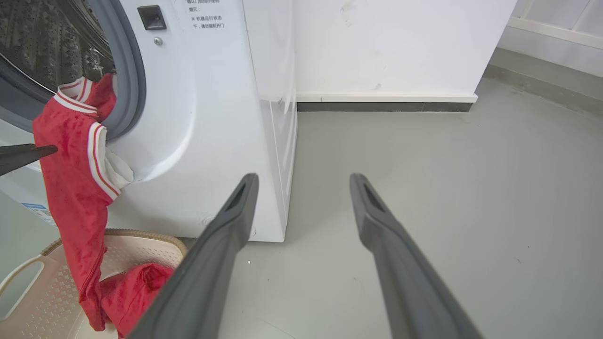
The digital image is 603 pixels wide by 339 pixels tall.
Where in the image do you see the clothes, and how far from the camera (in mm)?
(71,188), 350 mm

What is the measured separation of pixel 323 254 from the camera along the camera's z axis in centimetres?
53.7

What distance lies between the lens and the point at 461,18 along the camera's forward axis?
0.669 meters

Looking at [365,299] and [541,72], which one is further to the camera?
[541,72]

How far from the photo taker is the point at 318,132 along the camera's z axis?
0.849m

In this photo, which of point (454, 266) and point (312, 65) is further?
point (312, 65)

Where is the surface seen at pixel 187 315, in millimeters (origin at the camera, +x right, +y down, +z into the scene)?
(-27, 36, 54)

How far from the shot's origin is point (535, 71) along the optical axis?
1.010 m

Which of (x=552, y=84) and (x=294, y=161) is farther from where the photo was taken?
(x=552, y=84)

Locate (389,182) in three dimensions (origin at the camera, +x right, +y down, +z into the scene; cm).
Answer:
(26.2, 4.7, 67.2)

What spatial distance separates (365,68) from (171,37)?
70.0 cm

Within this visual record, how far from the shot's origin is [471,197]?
620mm

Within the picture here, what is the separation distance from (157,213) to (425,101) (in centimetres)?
91.0

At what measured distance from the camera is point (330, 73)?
0.828 m

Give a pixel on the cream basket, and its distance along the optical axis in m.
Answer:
[142,235], 0.428 m

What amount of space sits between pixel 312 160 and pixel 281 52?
38.0cm

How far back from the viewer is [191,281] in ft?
0.201

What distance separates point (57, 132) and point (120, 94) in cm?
13.4

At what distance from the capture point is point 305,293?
48.1 centimetres
